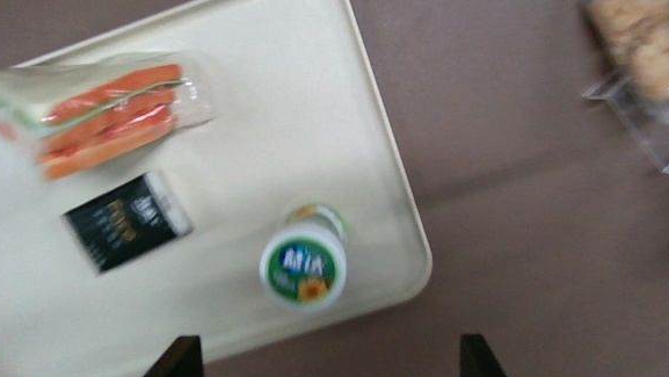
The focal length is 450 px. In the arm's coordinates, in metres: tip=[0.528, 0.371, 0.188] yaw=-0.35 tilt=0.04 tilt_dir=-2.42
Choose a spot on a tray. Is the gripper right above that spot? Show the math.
Tray: at (370, 203)
Going straight down, the gripper lands at: (356, 211)
Error right in the picture ~ 0.011 m
Error up in the picture ~ 0.006 m
Picture right, in the arm's axes = (cos(yaw), sin(yaw)) = (cos(-0.35), sin(-0.35)) = (0.939, -0.343)
Picture up, in the arm's axes = (-sin(yaw), cos(yaw)) = (0.343, 0.939)
Move = error right * picture right + error up * picture up = 0.011 * (0.939, -0.343) + 0.006 * (0.343, 0.939) = (0.012, 0.002) m
Goal = tip + move = (0.528, 0.371) + (0.012, 0.002) = (0.540, 0.373) m
Length of the move = sqrt(0.012**2 + 0.002**2) = 0.012 m
Lined up (within 0.02 m)? 0.012 < 0.02, so yes
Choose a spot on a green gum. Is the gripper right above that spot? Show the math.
Green gum: at (303, 268)
Going straight down, the gripper lands at: (356, 211)
Error right in the picture ~ -0.029 m
Error up in the picture ~ -0.013 m
Picture right, in the arm's axes = (cos(yaw), sin(yaw)) = (cos(-0.35), sin(-0.35)) = (0.939, -0.343)
Picture up, in the arm's axes = (-sin(yaw), cos(yaw)) = (0.343, 0.939)
Move = error right * picture right + error up * picture up = -0.029 * (0.939, -0.343) + (-0.013) * (0.343, 0.939) = (-0.032, -0.002) m
Goal = tip + move = (0.528, 0.371) + (-0.032, -0.002) = (0.496, 0.369) m
Length of the move = sqrt((-0.032)**2 + (-0.002)**2) = 0.032 m
Lined up (within 0.02 m)? 0.032 >= 0.02, so no
